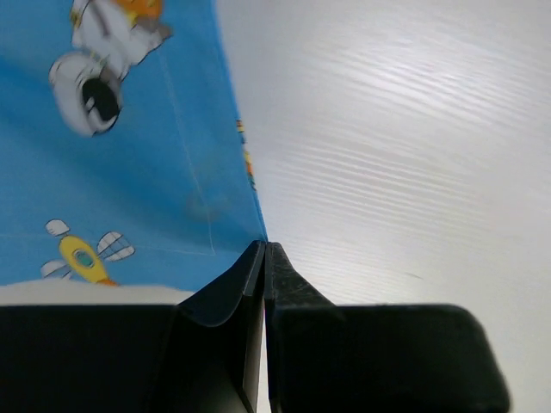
Q: So how far away from us is pixel (x=39, y=212) in this picture? Measure in meters.
A: Approx. 0.180 m.
Q: So how far away from us is pixel (x=36, y=172) in this picture? Measure in meters.
A: Approx. 0.171 m.
Q: So how far away from us is pixel (x=162, y=188) in this picture? Measure in meters.
A: Approx. 0.184 m.
Q: So how far away from us is pixel (x=455, y=248) in this picture? Measure in meters.
A: Approx. 0.208 m.
Q: So how far away from us is pixel (x=530, y=95) in this picture? Measure in meters.
A: Approx. 0.177 m.
